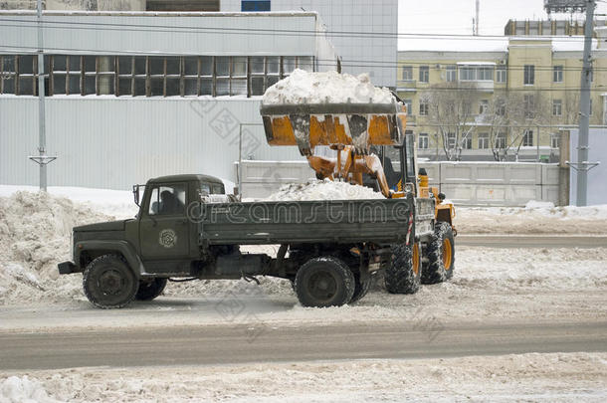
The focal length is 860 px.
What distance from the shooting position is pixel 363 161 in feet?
45.5

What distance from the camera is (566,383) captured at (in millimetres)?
7629

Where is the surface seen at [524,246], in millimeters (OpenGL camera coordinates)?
(5813, -1176, -22641)

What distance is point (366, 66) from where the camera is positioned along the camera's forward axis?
58781 mm

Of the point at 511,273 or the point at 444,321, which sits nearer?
the point at 444,321

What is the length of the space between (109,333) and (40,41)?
68.8ft

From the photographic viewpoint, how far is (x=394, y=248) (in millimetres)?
12875

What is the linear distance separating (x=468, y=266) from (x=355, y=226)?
256 inches

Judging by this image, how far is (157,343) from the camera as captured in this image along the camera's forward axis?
9820mm

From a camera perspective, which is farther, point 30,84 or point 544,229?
point 30,84

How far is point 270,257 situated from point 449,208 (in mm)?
5255

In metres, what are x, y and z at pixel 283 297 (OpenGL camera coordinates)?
(-0.33, -1.57, -14.15)

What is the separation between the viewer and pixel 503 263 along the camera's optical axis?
18.0 m

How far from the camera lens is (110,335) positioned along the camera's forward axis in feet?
34.2

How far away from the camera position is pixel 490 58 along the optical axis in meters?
69.1

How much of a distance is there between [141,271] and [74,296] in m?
1.96

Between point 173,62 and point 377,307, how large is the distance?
83.3ft

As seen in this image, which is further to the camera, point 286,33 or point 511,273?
point 286,33

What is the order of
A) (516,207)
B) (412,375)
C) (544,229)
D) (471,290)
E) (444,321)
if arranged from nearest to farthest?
(412,375), (444,321), (471,290), (544,229), (516,207)

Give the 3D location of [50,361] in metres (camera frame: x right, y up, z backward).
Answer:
(-2.62, -1.66, -8.91)

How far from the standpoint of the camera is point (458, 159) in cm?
4125

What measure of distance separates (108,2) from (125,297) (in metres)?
40.0

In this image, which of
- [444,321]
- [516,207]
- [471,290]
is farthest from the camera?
[516,207]
